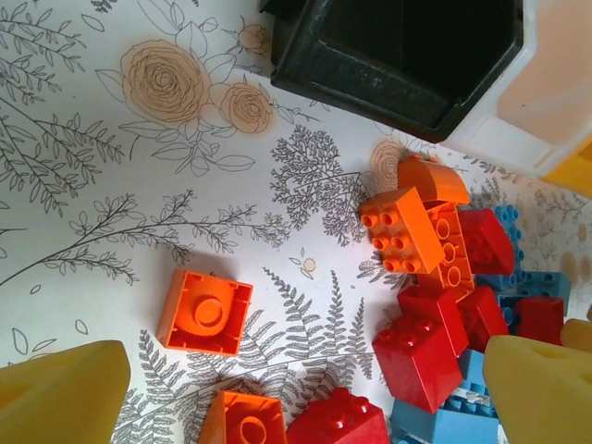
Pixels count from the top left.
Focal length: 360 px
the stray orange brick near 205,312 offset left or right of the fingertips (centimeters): left 4.2
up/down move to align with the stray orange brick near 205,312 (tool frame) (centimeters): down 3.0
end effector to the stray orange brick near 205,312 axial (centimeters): 5.2
